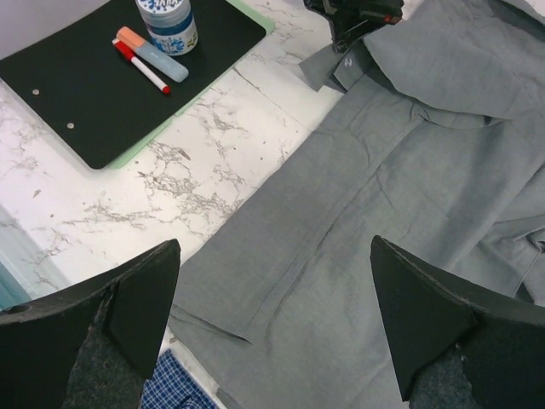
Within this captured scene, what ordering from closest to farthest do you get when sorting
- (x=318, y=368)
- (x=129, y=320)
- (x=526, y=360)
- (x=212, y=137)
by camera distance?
(x=526, y=360), (x=129, y=320), (x=318, y=368), (x=212, y=137)

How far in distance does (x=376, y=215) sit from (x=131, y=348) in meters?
0.35

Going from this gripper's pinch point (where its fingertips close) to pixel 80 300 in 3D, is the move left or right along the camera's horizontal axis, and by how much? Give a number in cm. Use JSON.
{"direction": "left", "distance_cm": 4.6}

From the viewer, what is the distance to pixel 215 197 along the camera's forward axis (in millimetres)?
411

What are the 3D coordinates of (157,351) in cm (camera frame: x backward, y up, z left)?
(-12.2, -5.4, 4.4)

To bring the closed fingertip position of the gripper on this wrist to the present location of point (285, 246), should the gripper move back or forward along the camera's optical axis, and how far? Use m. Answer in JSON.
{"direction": "forward", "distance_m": 0.244}

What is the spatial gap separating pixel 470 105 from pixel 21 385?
51.6 centimetres

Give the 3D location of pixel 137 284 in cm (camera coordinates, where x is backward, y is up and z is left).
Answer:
(-10.4, -2.5, 4.4)

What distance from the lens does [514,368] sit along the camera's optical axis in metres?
0.06

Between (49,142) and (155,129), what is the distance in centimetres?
13.8

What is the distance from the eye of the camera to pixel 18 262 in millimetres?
384

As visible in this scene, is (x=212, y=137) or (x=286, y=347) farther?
(x=212, y=137)

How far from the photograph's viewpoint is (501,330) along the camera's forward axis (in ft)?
0.20

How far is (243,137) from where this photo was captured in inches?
17.13

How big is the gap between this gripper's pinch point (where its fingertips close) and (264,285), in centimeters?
24.1

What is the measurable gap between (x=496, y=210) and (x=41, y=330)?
0.45 meters

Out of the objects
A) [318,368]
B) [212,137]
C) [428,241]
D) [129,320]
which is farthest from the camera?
[212,137]

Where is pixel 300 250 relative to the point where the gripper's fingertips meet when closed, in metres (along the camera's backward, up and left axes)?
(-0.243, -0.033, -0.028)

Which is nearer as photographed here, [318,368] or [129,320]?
[129,320]

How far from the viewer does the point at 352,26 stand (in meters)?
0.36

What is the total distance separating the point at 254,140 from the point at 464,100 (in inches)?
11.36

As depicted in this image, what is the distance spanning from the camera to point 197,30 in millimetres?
481

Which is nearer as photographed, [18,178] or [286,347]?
[286,347]

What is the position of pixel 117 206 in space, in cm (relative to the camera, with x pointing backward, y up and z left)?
(-40.5, -0.1, 19.5)

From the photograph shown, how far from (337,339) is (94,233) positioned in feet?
1.01

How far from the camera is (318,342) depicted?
363mm

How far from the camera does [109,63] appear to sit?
45.6 cm
